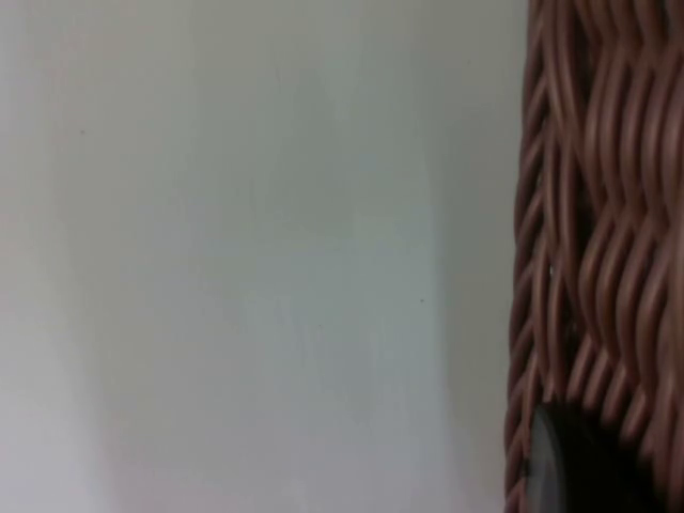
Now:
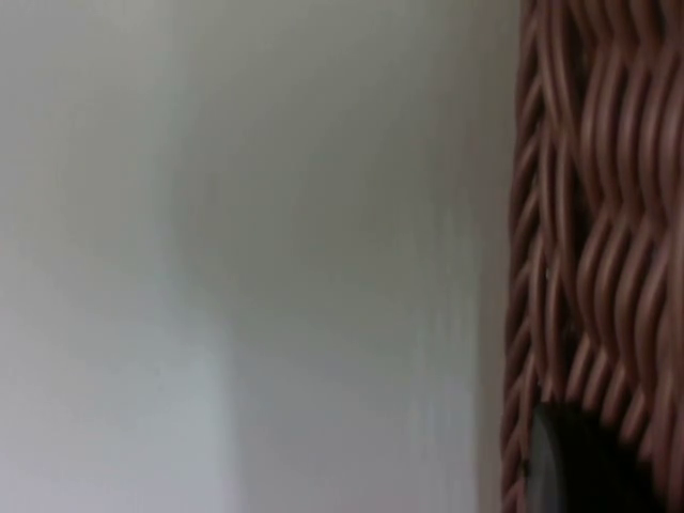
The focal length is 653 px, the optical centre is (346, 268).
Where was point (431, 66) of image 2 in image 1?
out of view
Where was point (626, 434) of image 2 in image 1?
on the gripper
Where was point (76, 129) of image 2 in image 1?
out of view
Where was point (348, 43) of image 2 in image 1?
out of view
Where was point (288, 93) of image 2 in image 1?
out of view
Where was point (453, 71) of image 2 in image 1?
out of view
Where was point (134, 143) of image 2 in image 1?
out of view
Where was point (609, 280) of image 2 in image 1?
moved
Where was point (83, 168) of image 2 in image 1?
out of view
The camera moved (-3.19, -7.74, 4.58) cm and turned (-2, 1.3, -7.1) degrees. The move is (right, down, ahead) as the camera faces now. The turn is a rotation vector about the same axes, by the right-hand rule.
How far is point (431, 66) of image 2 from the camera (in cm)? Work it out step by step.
Match in image 1: out of view, so can't triangulate
Depth by eye ~ 15.9 cm
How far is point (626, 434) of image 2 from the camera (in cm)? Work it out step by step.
Match in image 1: it moves with the camera, so can't triangulate
Depth by eye ~ 11.4 cm
